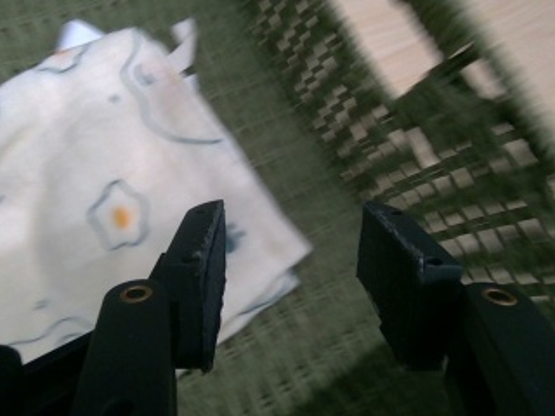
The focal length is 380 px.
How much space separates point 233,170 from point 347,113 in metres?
0.064

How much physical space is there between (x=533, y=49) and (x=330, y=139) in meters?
0.218

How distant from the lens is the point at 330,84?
190mm

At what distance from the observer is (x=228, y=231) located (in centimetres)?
17.9

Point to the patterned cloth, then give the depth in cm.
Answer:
(65, 217), 16.1 cm

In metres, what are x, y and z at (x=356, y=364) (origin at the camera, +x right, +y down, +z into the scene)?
(0.041, 0.082, 0.199)

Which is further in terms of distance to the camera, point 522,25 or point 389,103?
point 522,25

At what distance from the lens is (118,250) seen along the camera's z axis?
16.6cm

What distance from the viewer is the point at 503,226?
0.474ft

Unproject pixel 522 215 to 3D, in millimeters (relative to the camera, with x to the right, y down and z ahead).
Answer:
(86, 3, 135)

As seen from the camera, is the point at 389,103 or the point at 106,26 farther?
the point at 106,26

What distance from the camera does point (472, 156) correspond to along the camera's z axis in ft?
0.464

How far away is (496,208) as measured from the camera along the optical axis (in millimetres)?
143

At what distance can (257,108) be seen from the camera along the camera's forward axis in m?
0.221

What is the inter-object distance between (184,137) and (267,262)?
7.4 centimetres

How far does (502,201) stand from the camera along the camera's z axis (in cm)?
14.0

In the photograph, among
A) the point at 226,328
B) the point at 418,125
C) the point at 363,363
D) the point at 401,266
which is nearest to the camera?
the point at 401,266

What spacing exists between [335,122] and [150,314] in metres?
0.163
